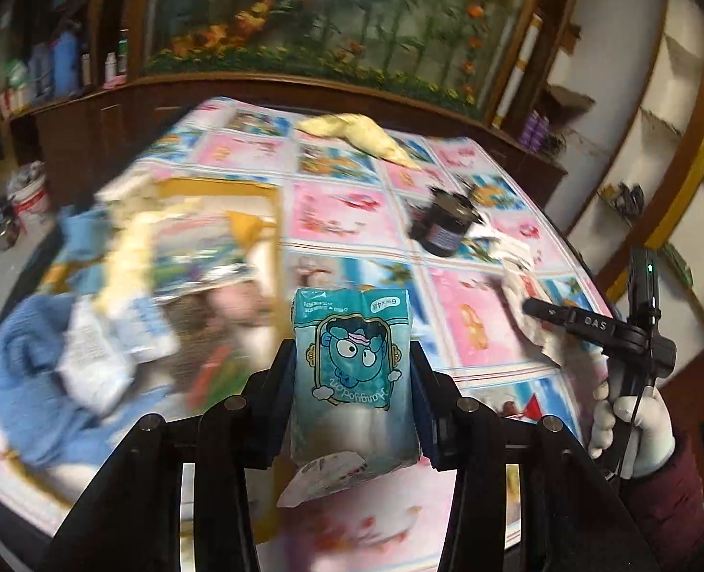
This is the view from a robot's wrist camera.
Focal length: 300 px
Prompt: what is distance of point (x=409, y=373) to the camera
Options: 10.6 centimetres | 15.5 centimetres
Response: 10.6 centimetres

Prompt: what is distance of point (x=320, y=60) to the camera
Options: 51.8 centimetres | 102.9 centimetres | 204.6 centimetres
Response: 102.9 centimetres

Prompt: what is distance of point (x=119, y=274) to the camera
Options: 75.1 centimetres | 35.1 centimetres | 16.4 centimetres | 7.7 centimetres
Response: 16.4 centimetres

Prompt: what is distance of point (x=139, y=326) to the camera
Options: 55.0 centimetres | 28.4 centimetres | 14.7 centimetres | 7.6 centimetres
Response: 14.7 centimetres

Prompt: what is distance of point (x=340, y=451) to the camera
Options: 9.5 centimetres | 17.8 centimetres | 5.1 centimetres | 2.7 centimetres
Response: 9.5 centimetres

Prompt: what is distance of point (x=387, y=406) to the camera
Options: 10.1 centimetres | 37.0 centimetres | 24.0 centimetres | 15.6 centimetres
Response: 10.1 centimetres

